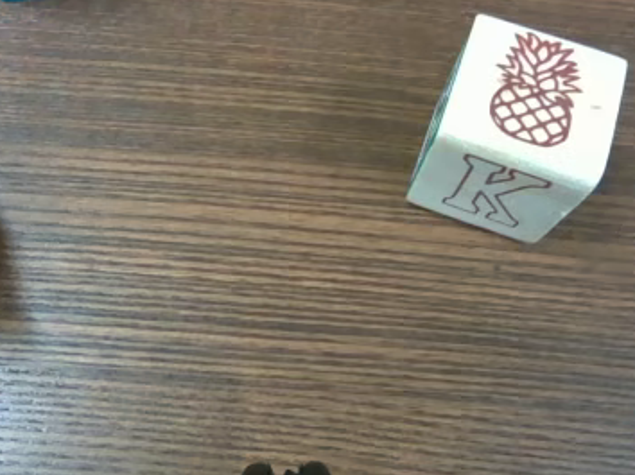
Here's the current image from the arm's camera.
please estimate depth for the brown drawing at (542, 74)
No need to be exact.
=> 11 centimeters from the camera.
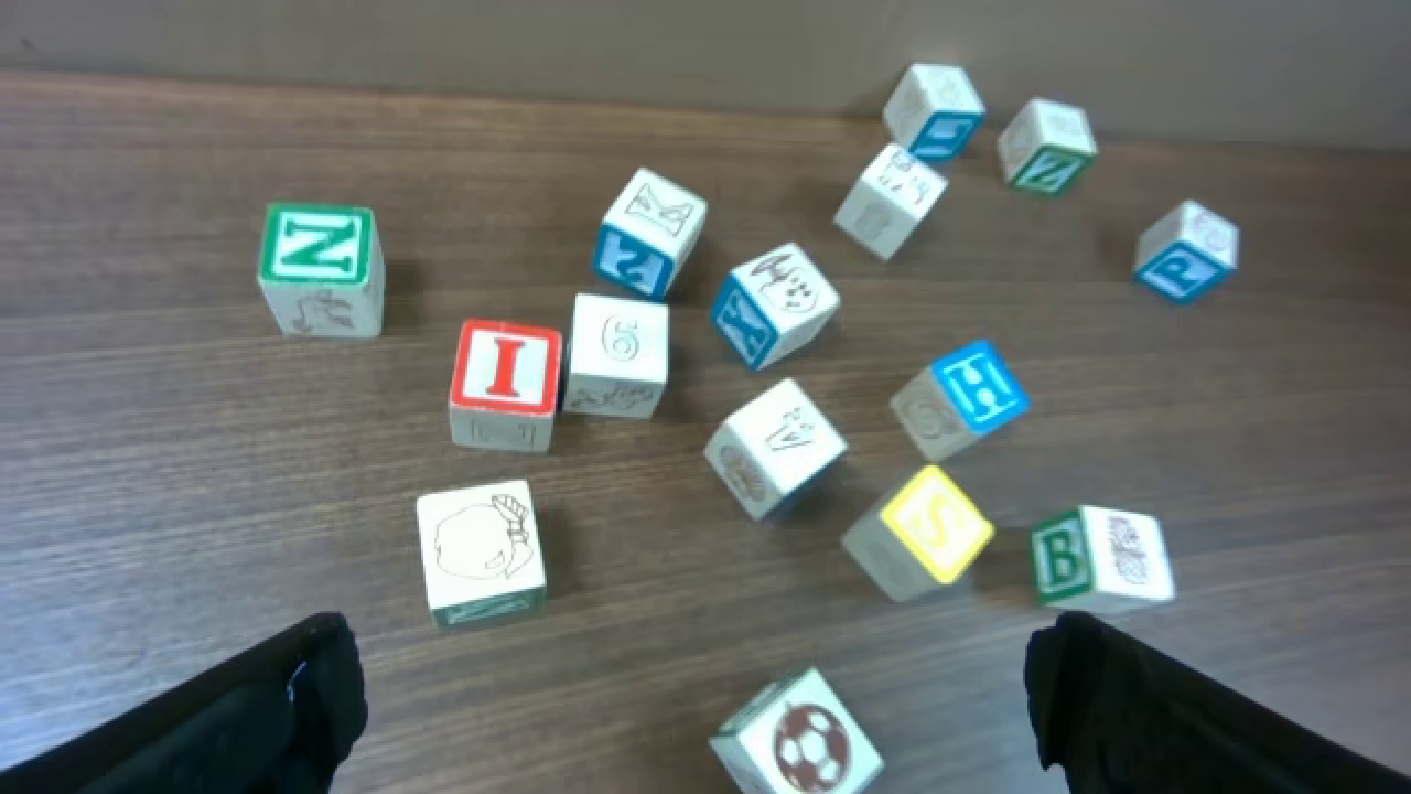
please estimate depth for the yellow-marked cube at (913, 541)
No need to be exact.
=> 22 centimeters from the camera.
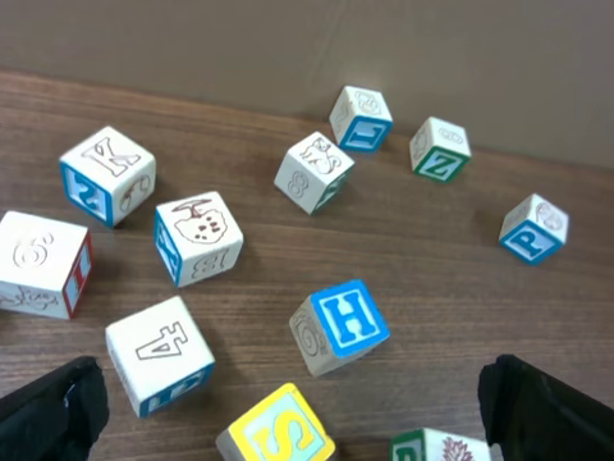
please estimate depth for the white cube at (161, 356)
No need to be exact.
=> 15 centimeters from the camera.
